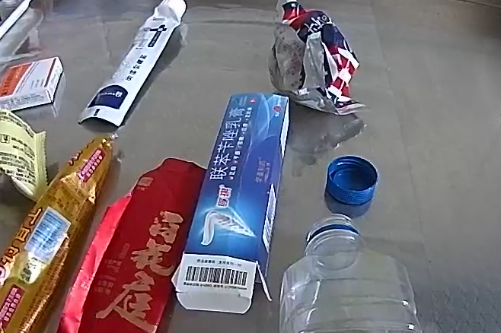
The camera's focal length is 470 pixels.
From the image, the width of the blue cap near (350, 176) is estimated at 3.2 centimetres.
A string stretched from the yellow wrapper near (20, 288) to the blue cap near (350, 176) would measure 21.4 centimetres.
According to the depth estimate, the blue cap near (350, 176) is 30.4 centimetres from the camera.
